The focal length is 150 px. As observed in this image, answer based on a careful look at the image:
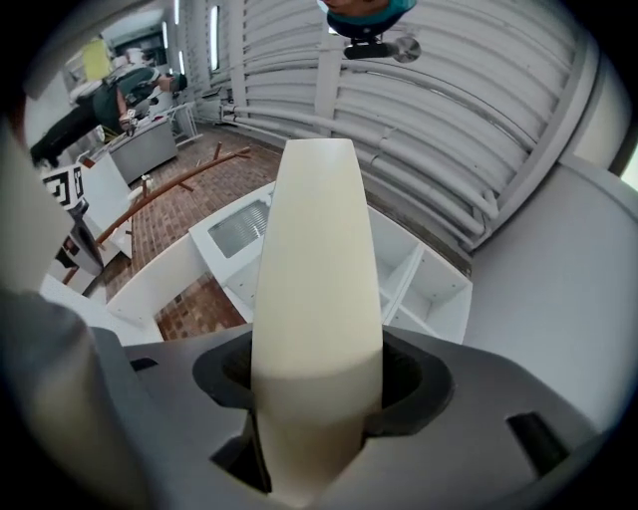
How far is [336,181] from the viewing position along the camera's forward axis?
10.8 cm

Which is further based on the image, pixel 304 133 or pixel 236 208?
pixel 304 133

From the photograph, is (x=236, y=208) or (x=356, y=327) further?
(x=236, y=208)

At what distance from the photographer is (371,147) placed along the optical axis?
104.9 cm

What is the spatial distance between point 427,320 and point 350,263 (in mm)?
763

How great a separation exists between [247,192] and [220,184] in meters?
0.321

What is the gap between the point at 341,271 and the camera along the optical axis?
8.6 centimetres

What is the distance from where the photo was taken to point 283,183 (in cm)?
10.9

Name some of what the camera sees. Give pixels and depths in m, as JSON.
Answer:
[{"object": "board", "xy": [317, 280], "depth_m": 0.085}]

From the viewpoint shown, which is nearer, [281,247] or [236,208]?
[281,247]

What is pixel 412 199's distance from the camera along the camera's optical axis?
40.97 inches

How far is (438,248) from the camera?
3.296 feet

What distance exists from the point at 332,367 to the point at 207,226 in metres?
0.609

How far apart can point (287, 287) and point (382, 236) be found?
670 millimetres

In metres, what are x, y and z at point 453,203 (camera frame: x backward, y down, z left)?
(-0.827, -0.333, -0.917)

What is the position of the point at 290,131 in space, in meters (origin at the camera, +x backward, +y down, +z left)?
(-1.343, -1.271, 0.321)

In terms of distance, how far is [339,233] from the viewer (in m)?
0.096

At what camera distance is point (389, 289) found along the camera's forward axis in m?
0.521
